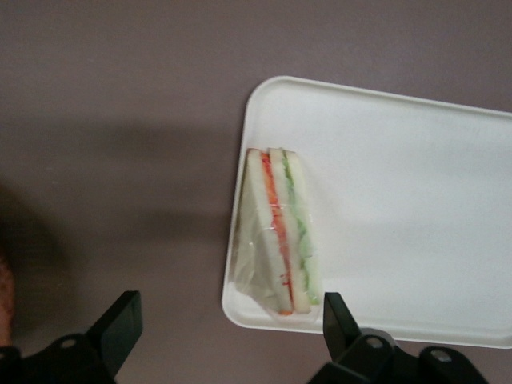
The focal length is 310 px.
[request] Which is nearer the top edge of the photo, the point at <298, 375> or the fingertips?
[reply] the fingertips
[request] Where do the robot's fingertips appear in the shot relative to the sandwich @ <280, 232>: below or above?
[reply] below
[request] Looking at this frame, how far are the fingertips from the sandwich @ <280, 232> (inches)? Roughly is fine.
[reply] 4
